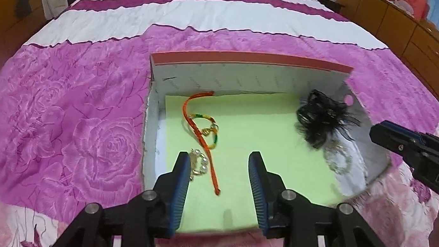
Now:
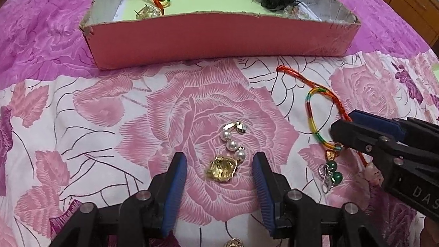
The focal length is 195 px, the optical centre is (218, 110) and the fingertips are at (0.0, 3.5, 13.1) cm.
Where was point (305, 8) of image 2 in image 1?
[345, 138]
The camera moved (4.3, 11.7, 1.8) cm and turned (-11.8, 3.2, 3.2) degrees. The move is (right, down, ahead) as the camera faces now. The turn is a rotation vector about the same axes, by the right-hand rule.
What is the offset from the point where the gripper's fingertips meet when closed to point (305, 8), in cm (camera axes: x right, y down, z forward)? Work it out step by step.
Match in image 1: (345, 138)
Lens distortion: too large to triangulate
Estimated depth ≈ 24.7 cm
Right of the camera ≈ 13.4 cm
Down from the camera ≈ -15.7 cm
From the fingertips = (right, down, depth) − fingertips = (13.4, -15.7, 24.7) − (0.0, 3.5, 13.1) = (13.4, -19.2, 11.6) cm
If I closed now, would that point be between the fingertips? no
